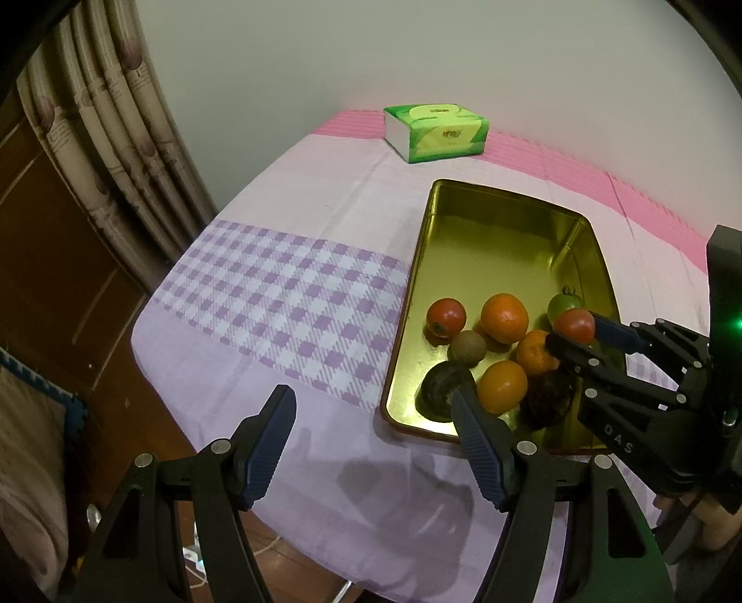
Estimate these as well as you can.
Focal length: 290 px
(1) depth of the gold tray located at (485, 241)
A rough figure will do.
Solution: Roughly 0.27m from the viewpoint.
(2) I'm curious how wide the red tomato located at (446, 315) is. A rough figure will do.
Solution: About 0.03m across.
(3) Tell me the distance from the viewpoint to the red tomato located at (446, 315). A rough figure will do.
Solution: 0.20m from the camera.
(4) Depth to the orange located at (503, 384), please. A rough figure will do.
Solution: Approximately 0.17m.
